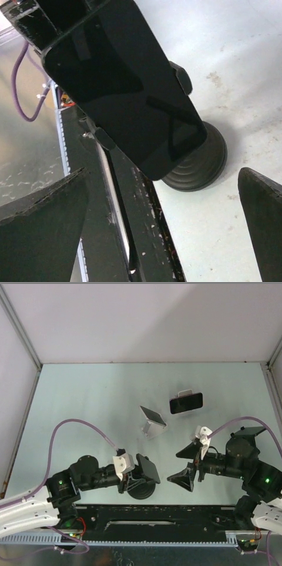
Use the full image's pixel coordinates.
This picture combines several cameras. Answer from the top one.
range to the dark screen seen at (119, 81): 0.178 m
closest between point (140, 195) and point (26, 94): point (140, 195)
point (118, 102) depth: 0.184 m
point (236, 44) depth value: 0.452 m
point (182, 228) z-depth: 0.351 m
point (104, 93)-point (87, 243) closer to camera: point (104, 93)
Distance (the dark screen seen at (119, 81), point (87, 243)): 0.291 m
